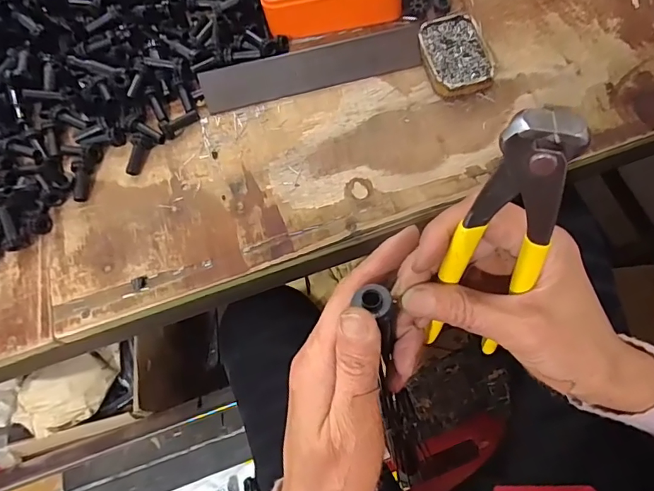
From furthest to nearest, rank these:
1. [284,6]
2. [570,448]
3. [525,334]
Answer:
[284,6] → [570,448] → [525,334]

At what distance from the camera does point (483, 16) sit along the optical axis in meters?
0.477

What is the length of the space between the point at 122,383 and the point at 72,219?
59.4 cm

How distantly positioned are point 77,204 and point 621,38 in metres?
0.550

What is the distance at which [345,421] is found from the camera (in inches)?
8.43

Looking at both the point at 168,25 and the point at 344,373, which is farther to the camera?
the point at 168,25

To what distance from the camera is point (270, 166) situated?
1.462 ft

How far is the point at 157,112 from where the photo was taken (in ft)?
1.580

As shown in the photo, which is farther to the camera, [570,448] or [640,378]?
[570,448]

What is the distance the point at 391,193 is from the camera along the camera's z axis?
1.368ft

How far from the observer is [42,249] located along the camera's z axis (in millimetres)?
442

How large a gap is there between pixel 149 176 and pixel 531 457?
45.9 cm

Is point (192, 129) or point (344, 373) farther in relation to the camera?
point (192, 129)

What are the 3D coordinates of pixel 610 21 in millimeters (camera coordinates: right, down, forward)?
(291, -230, 447)

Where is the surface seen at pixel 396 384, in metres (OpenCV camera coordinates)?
(0.038, 0.075, 0.249)

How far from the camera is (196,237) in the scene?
426 millimetres

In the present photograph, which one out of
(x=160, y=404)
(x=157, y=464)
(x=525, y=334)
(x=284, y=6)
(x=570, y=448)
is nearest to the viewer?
(x=525, y=334)

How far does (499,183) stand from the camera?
18.3cm

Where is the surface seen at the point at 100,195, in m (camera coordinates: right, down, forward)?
(-0.206, -0.046, 0.457)

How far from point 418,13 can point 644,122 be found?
0.250 metres

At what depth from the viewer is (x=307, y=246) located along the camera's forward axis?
40.7 cm

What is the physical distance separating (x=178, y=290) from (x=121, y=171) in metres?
0.139
